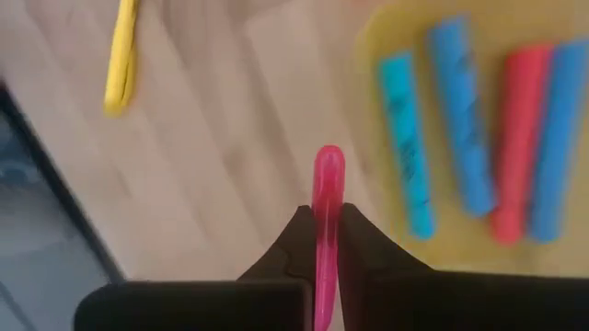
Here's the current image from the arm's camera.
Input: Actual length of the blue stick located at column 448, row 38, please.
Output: Somewhere around 118 millimeters.
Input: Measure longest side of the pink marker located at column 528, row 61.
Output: Estimated 118 millimeters.
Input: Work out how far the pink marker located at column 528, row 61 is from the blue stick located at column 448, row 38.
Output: About 43 millimeters, straight-line.
